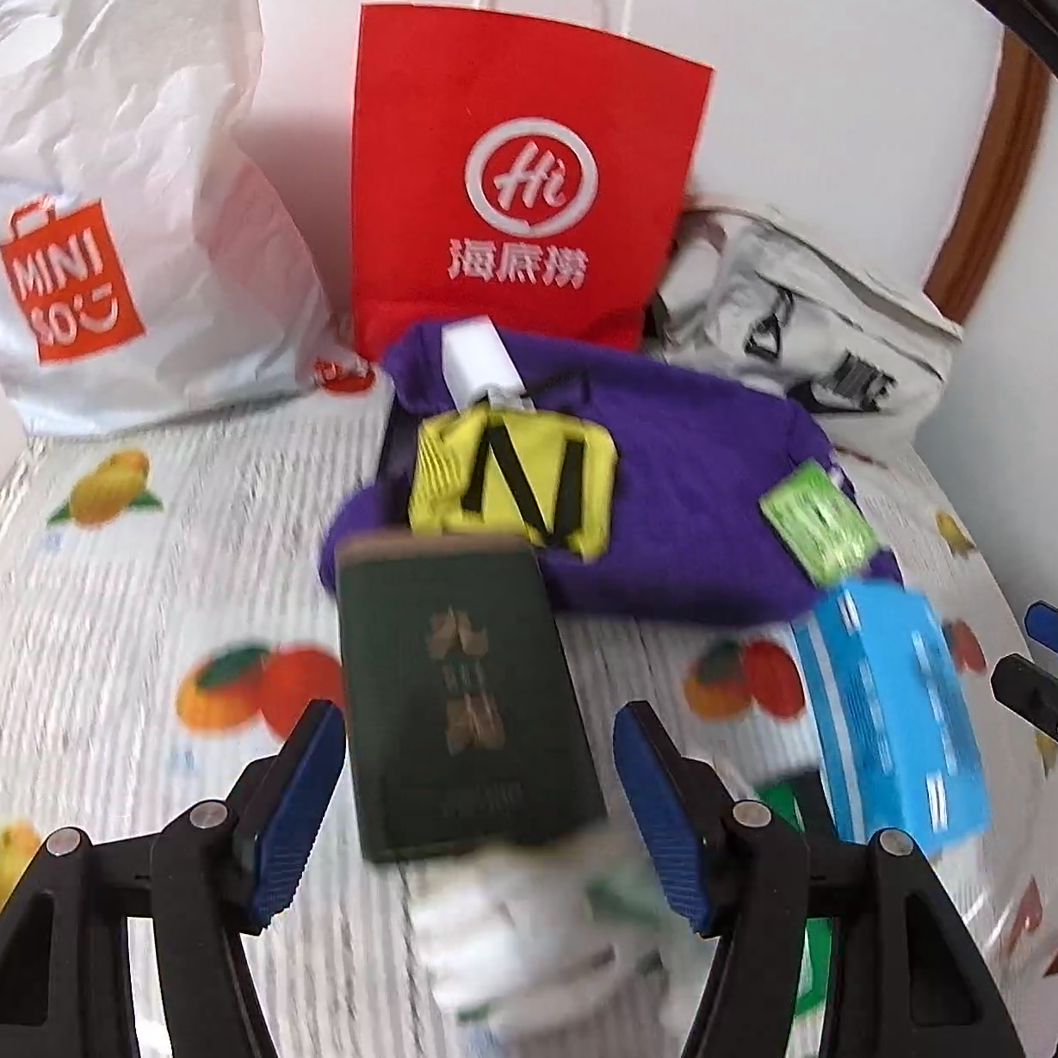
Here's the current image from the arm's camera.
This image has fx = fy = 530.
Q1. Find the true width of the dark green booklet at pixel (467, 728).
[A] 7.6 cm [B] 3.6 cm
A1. A

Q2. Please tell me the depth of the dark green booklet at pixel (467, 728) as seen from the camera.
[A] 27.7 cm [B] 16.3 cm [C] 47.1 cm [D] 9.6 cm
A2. B

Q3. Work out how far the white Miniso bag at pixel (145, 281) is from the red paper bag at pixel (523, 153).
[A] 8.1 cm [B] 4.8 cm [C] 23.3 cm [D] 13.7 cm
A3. C

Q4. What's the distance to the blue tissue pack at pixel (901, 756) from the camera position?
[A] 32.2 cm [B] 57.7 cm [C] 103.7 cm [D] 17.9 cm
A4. D

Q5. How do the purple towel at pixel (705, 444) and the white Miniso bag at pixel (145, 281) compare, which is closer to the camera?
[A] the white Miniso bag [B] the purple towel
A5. A

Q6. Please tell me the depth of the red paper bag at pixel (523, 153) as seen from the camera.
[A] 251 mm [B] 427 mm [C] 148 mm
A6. A

